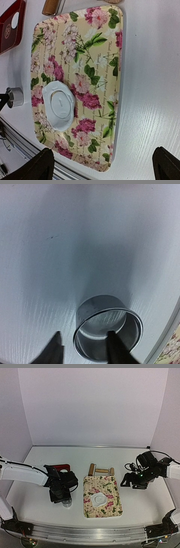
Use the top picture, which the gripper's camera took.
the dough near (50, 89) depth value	253 mm
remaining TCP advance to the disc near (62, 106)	137 mm
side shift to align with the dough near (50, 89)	115 mm left
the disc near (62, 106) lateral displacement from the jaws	82 mm left
